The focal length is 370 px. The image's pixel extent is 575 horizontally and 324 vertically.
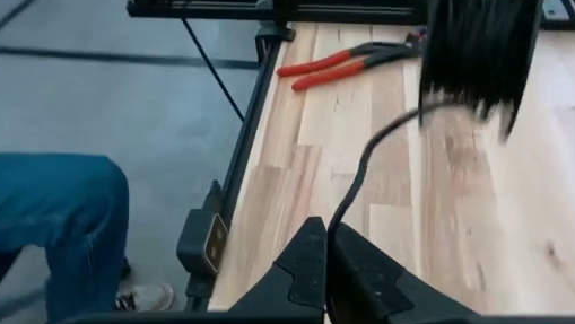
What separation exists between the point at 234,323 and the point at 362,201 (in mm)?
360

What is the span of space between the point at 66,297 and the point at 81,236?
0.232m

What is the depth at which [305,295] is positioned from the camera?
0.062 metres

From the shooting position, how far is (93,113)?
1.637 m

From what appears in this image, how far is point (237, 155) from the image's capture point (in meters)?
0.436

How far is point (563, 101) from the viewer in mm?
459

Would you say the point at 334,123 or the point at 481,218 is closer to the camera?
the point at 481,218

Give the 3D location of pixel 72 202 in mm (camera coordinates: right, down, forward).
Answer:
(-366, 70, 624)

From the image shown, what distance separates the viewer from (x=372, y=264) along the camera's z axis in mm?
75

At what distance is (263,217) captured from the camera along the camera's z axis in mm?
380

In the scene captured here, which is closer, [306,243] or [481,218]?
[306,243]

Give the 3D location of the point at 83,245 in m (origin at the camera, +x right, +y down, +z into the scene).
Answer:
(-0.381, 0.156, 0.680)

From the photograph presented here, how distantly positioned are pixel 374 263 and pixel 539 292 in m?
0.328

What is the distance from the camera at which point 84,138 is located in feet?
5.067

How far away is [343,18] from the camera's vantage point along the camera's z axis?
0.595 m

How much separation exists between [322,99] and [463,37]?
34.3cm

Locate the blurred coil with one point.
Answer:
(484,35)

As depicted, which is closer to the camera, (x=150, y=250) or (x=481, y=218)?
(x=481, y=218)

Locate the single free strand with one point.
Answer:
(337, 218)
